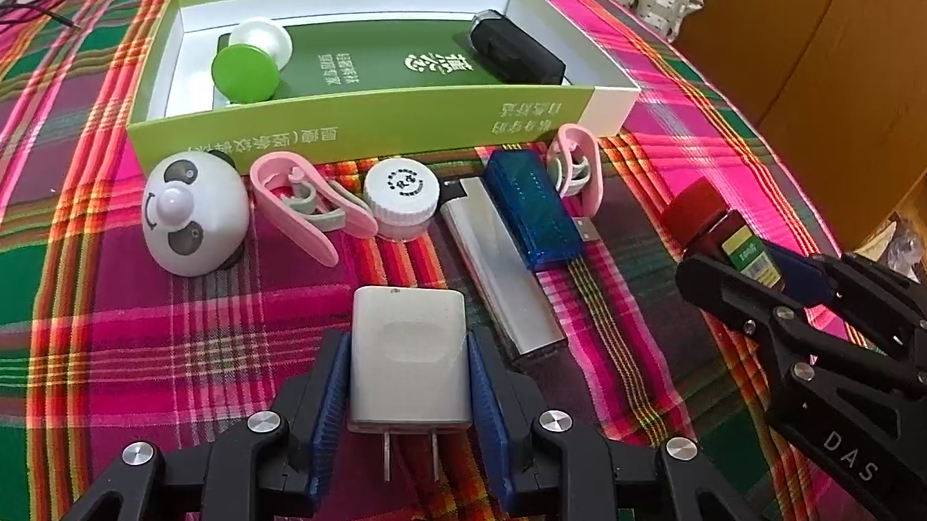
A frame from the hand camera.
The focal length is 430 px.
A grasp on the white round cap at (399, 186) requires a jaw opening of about 2.6 cm.
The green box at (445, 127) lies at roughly 17.5 cm from the camera.
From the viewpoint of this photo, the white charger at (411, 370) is 10.6 cm away.
